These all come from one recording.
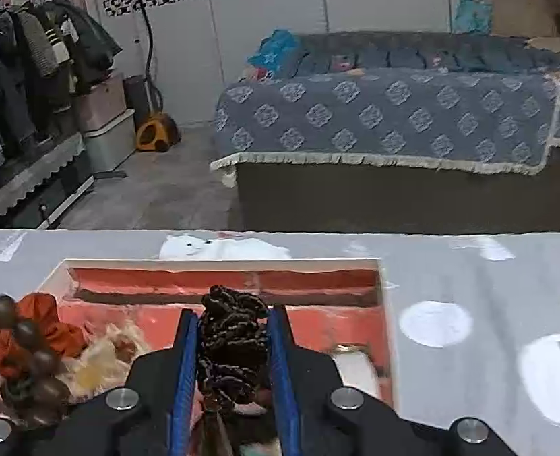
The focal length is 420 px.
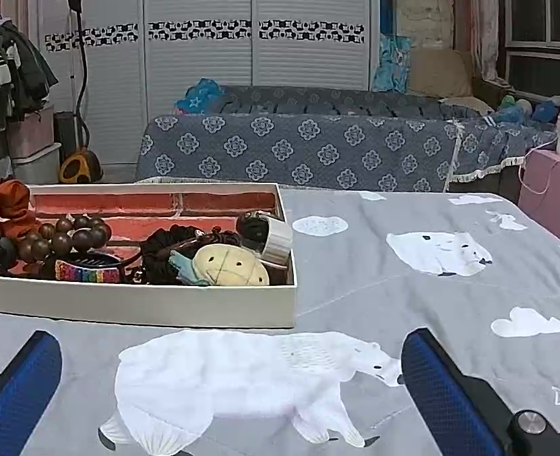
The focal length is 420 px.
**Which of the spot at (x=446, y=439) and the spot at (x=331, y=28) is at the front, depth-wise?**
spot at (x=446, y=439)

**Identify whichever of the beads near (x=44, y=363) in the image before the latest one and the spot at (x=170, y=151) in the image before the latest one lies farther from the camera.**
spot at (x=170, y=151) in the image before the latest one

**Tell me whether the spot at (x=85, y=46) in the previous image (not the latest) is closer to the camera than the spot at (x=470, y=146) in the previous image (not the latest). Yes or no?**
no

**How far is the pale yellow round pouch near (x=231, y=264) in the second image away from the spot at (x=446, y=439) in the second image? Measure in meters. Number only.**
0.23

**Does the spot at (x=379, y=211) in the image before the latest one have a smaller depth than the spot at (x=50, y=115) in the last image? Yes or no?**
yes

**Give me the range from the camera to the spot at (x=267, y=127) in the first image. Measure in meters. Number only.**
1.42

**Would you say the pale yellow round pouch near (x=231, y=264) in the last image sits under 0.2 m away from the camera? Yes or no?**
no

